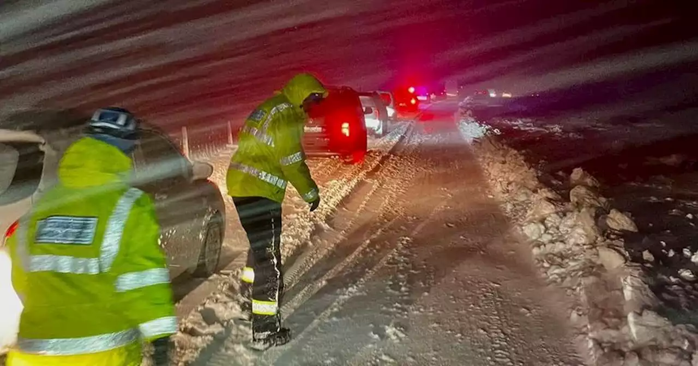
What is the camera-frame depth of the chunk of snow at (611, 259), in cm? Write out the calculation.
Edge pixels: (598, 258), (625, 258)
Actual span parallel to the image plane ≈ 24.1 cm
Apparent span = 625 − 598 = 27 px
Focal length ≈ 630 px
Distance = focal length × actual span ÷ apparent span = 630 × 24.1 ÷ 27 = 562.3 cm
